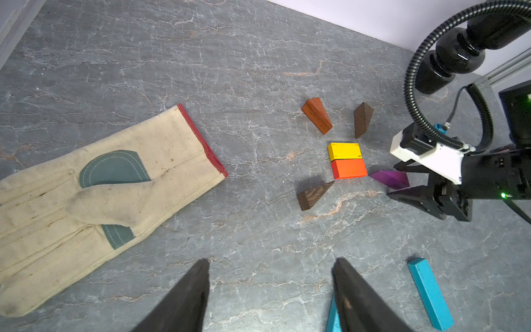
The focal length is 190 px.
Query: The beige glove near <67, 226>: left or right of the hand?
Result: Left.
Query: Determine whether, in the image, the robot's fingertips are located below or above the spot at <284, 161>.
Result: Below.
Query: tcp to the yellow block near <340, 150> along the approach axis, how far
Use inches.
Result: 9.7 in.
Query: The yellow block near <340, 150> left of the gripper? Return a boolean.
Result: False
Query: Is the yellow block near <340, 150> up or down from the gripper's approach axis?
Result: Down.
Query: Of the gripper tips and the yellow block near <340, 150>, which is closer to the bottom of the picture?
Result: The gripper tips.
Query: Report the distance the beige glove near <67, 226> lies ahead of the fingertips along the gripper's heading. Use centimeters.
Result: 9.3 cm.
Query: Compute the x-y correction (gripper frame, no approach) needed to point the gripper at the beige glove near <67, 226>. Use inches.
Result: 8.8 in to the left and 2.5 in down.
